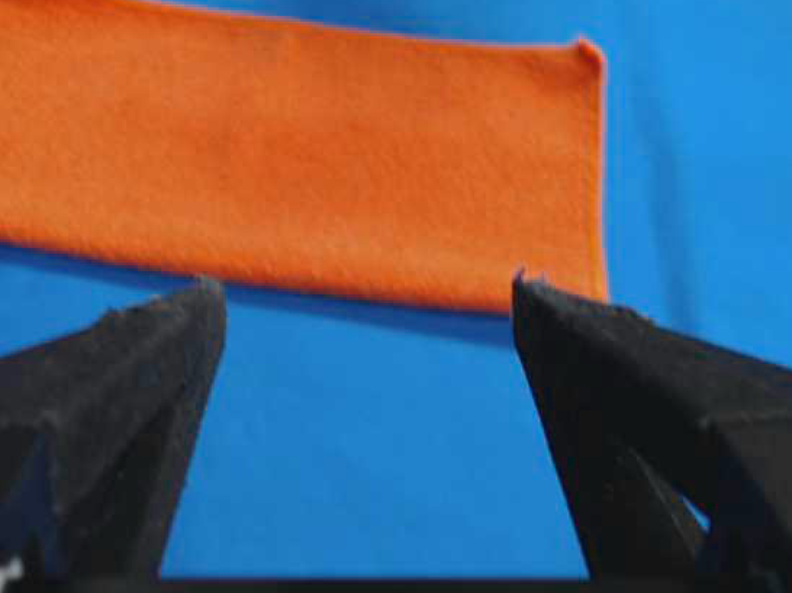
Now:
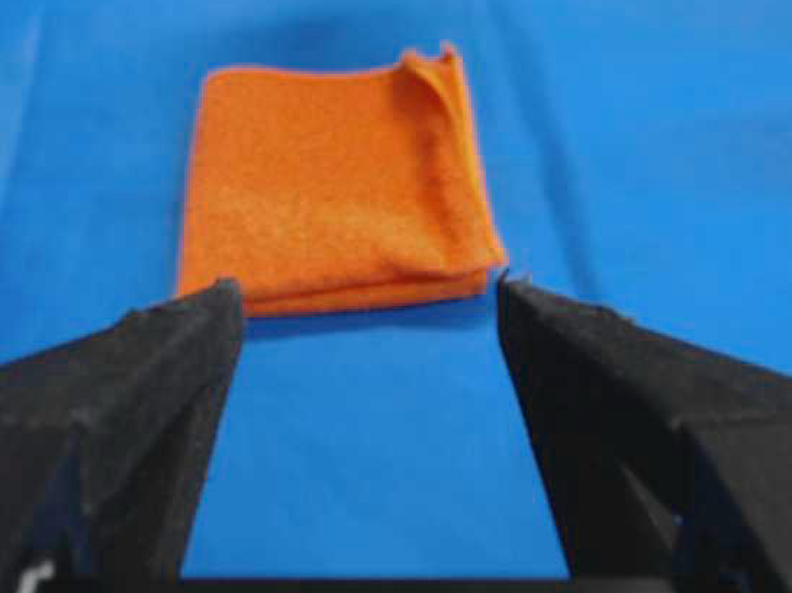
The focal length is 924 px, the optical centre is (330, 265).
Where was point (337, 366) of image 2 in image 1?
[380, 394]
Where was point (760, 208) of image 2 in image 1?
out of view
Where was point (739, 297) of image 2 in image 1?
out of view
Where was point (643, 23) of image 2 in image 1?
[777, 51]
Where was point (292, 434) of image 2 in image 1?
[317, 468]
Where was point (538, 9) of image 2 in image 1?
[661, 11]
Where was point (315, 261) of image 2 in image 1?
[372, 264]
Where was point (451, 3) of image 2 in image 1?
out of view
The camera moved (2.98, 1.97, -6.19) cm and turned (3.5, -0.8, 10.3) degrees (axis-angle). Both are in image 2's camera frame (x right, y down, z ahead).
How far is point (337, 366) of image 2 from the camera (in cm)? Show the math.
In image 1: (380, 394)
Lens distortion: small
With the camera's turn undone = (380, 394) rotated by (-3.5, 0.8, -10.3) degrees = (421, 440)
Disparity in x = 421 − 337 = 84 px
Pixels from centre = 421 − 330 = 91 px
Depth = (focal length × move right − pixels from centre × move ahead) ÷ disparity = (924 × 2.98 − 91 × (-6.19)) ÷ 84 = (2753.52 − (-563.29)) ÷ 84 = 3316.81 ÷ 84 = 39.5 cm
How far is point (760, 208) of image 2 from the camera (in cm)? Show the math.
In image 1: out of view, so can't triangulate
Depth ≈ 42.1 cm
